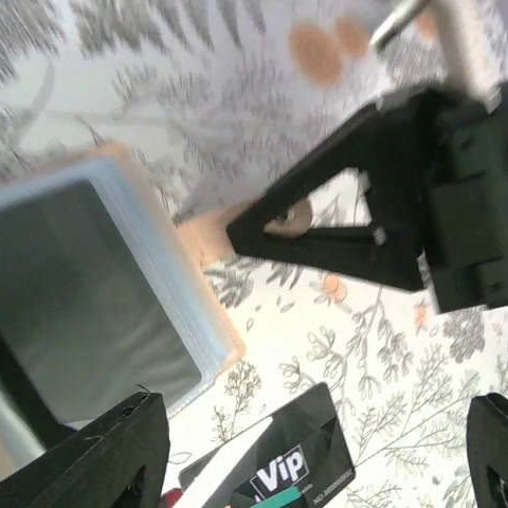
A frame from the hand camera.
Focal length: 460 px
Input: Say whether the black card seen at [294, 455] is less than 9cm from the pincer tips.
A: No
B: Yes
Output: A: No
